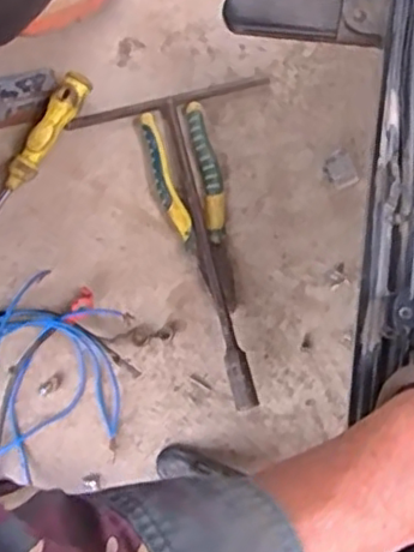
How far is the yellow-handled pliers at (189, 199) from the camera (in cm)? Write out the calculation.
Edges: (159, 99), (228, 313)
True span parallel to the image plane ≈ 20.9 cm
Span in pixels = √((228 - 159)² + (313 - 99)²) = 225 px
Focal length ≈ 710 px
Distance = focal length × true span / span in pixels = 710 × 20.9 / 225 = 66.0 cm
